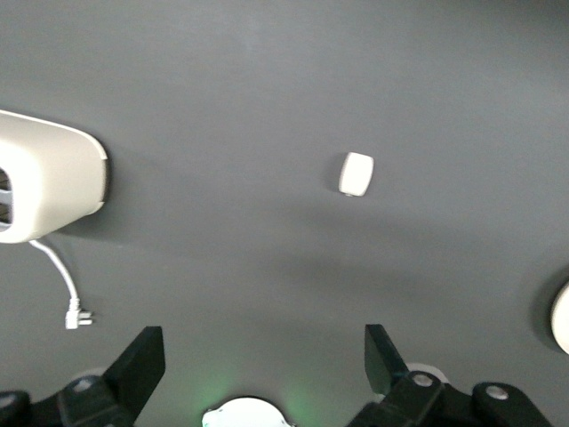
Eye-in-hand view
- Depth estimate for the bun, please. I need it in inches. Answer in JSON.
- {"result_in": 20.3}
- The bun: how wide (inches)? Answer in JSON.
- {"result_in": 1.8}
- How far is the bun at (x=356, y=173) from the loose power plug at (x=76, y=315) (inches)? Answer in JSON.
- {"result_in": 21.9}
